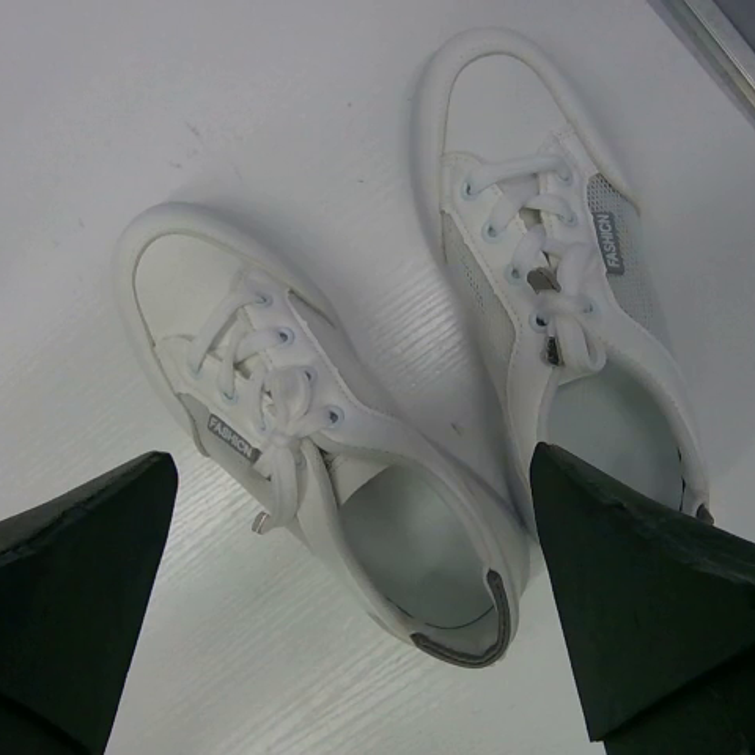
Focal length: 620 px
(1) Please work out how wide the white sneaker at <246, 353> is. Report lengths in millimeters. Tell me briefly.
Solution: Roughly 68 millimetres.
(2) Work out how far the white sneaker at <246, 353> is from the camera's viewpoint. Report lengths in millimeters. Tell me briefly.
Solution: Close to 239 millimetres.
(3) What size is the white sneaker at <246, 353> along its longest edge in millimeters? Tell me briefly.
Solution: Around 228 millimetres, longest side.
